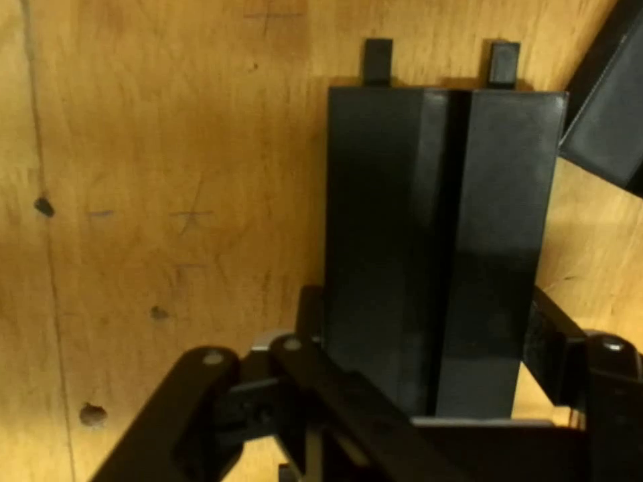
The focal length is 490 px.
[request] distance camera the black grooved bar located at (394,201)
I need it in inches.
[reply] 5 inches
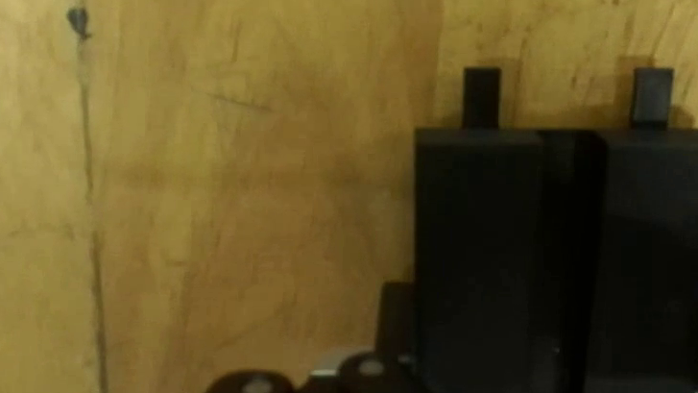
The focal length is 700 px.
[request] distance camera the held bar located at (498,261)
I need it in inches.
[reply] 6 inches
